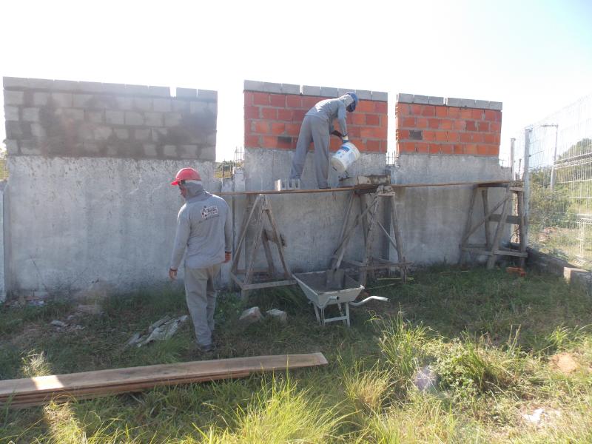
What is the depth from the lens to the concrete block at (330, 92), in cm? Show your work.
Edge pixels: (320, 92), (338, 93)
True size across the line of sight ≈ 27.0 cm
Size in pixels = √((338 - 320)² + (93 - 92)²) = 18 px
Focal length ≈ 410 px
Distance from the camera = focal length × true size / size in pixels = 410 × 27.0 / 18 = 615.0 cm
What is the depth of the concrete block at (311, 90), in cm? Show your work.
Edge pixels: (301, 89), (320, 91)
True size across the line of sight ≈ 26.3 cm
Size in pixels = √((320 - 301)² + (91 - 89)²) = 19 px
Distance from the camera = focal length × true size / size in pixels = 410 × 26.3 / 19 = 567.5 cm
